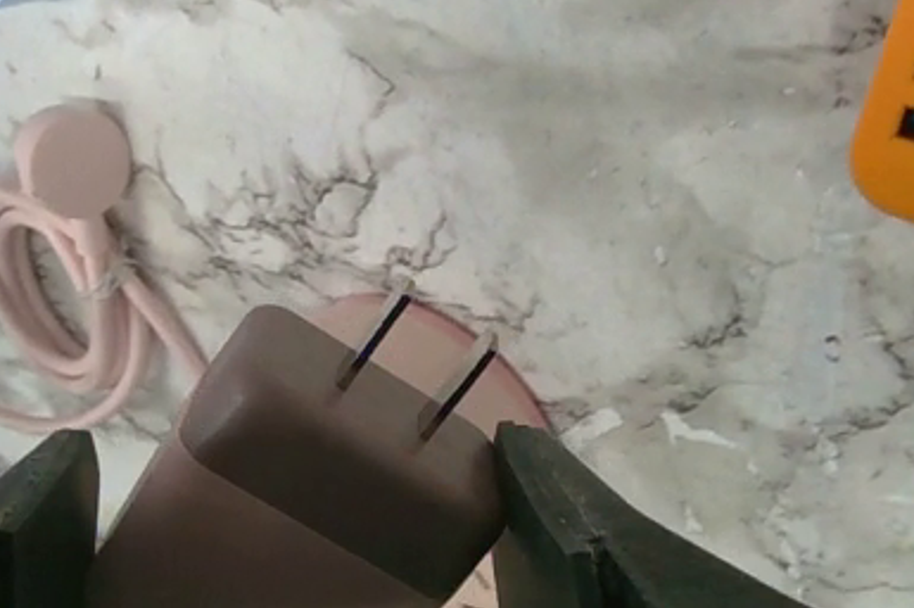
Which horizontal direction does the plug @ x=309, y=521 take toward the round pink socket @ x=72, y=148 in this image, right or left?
left
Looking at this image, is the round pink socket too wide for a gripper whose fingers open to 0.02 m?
yes
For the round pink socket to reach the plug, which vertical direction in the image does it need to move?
down
